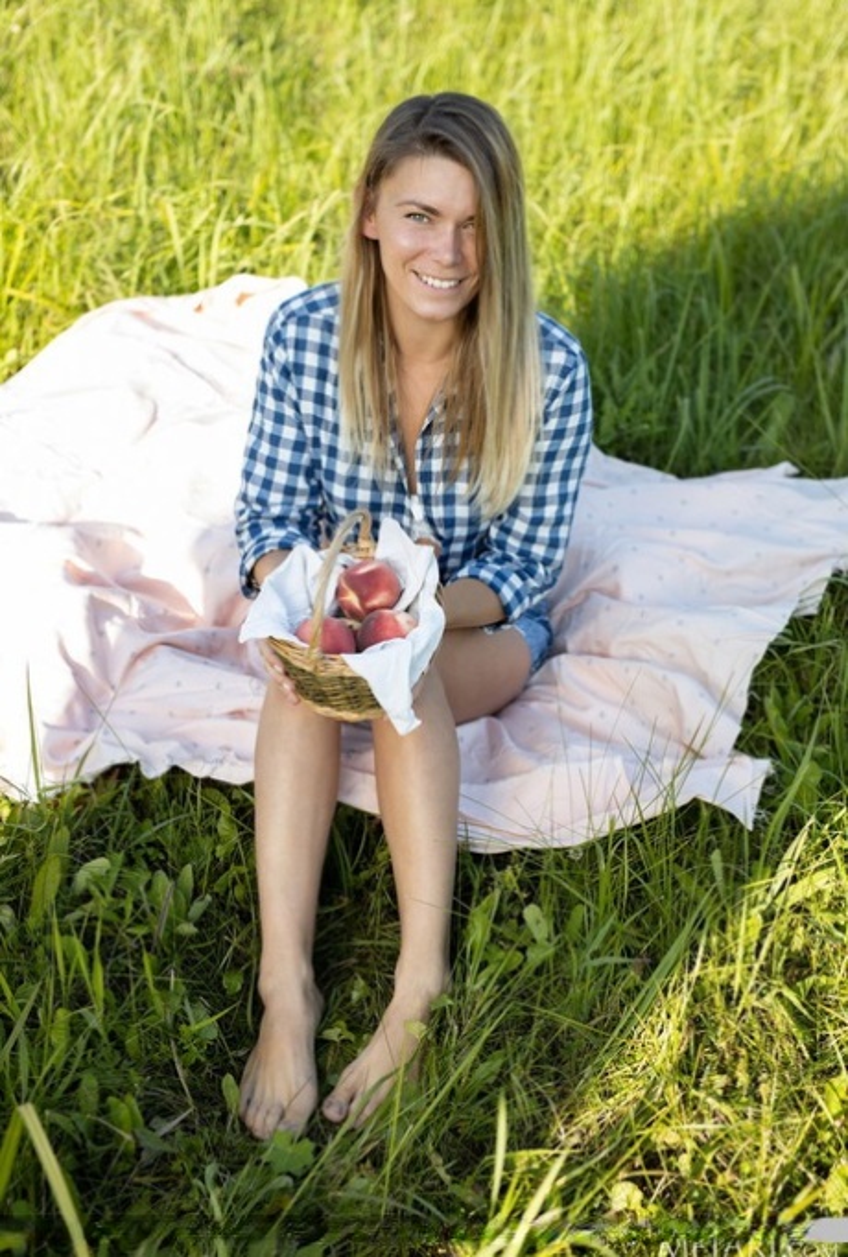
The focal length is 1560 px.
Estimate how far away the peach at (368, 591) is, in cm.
232.2
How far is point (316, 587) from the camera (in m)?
2.280
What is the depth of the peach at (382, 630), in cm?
224.4
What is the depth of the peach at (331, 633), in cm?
219.9
